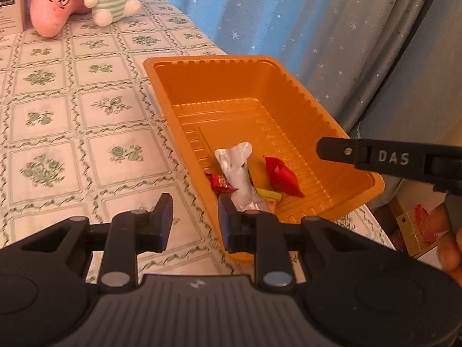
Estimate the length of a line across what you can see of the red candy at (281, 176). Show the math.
Real span ~ 2.9 cm
Edges: (270, 182), (293, 172)
Span in pixels = sqrt((293 - 270)**2 + (182 - 172)**2) = 25 px
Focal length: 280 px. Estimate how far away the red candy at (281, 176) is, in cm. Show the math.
Distance = focal length * real span / span in pixels = 280 * 2.9 / 25 = 32.5 cm
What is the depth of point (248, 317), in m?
0.05
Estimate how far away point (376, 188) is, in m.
0.26
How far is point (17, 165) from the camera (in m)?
0.27
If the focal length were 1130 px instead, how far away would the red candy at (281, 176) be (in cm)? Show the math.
Distance = focal length * real span / span in pixels = 1130 * 2.9 / 25 = 131.1 cm
